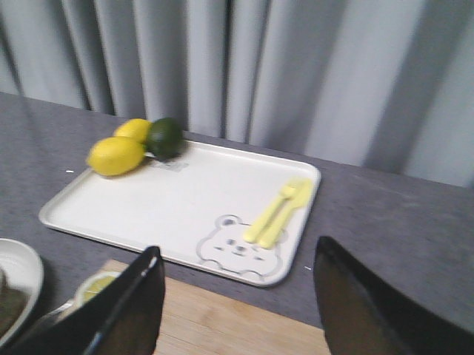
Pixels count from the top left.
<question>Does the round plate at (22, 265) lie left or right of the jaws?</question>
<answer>left</answer>
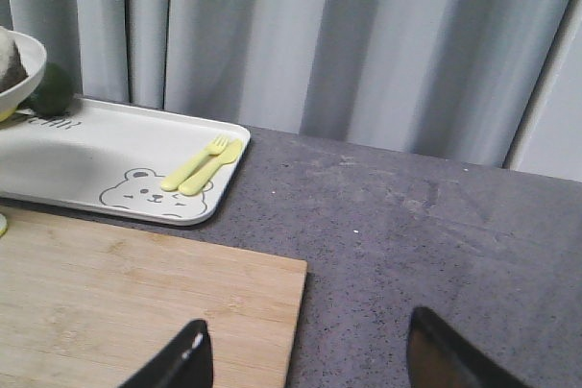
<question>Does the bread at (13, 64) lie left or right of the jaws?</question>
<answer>left</answer>
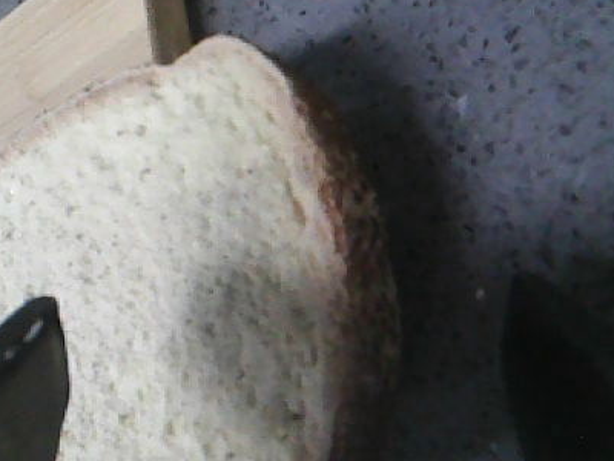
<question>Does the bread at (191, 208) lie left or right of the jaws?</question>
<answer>left</answer>
